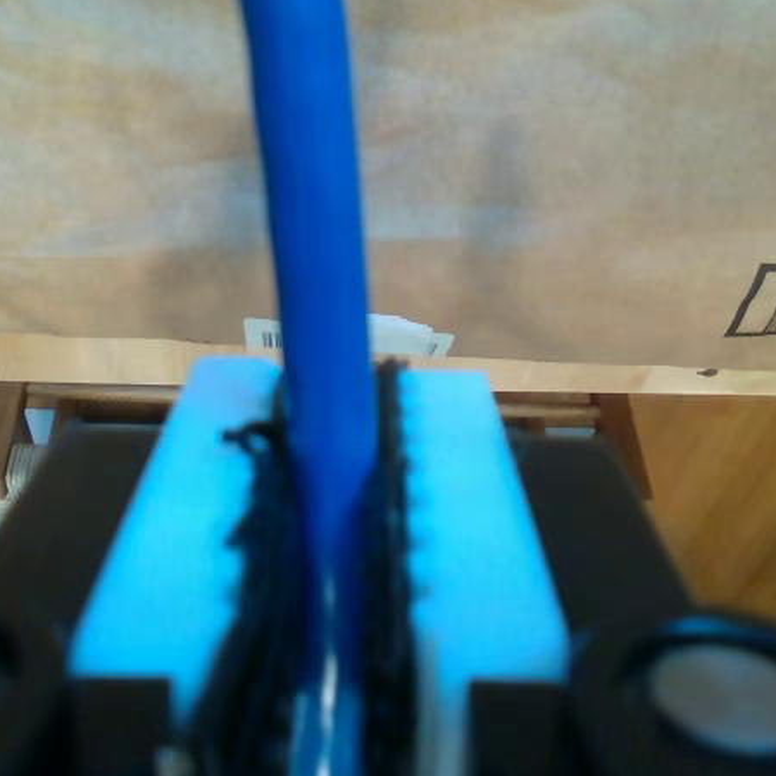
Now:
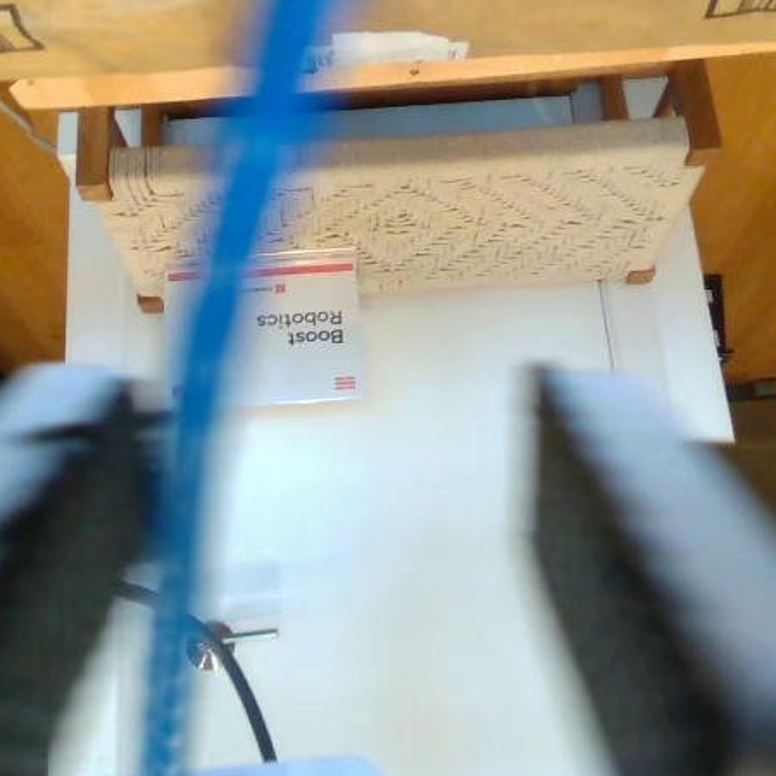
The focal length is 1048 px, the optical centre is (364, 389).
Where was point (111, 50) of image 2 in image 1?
[24, 302]
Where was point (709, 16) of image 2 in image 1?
[730, 334]
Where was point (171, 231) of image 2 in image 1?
hidden
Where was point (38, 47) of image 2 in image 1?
out of view
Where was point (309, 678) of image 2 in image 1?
out of view
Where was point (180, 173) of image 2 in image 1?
hidden
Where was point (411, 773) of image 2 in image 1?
out of view
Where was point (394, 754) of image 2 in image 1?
out of view
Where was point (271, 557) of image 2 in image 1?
out of view
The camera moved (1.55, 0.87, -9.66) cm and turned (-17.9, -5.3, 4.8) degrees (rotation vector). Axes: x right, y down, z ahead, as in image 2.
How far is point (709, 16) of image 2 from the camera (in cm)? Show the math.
In image 1: (730, 334)
Lens distortion: small
Without the rotation = (730, 334) rotated by (17.9, 5.3, -4.8) degrees = (855, -60)
Parallax in x = 855 - 709 = 146 px
Pixels from centre = 855 - 364 = 491 px
Depth = (focal length * move right - pixels from centre * move ahead) / parallax = (1048 * 1.55 - 491 * (-9.66)) / 146 = (1624.4 - (-4743.06)) / 146 = 6367.46 / 146 = 43.6 cm
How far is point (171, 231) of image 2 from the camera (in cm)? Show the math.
In image 1: hidden, so can't triangulate
Estimated depth ≈ 143.3 cm
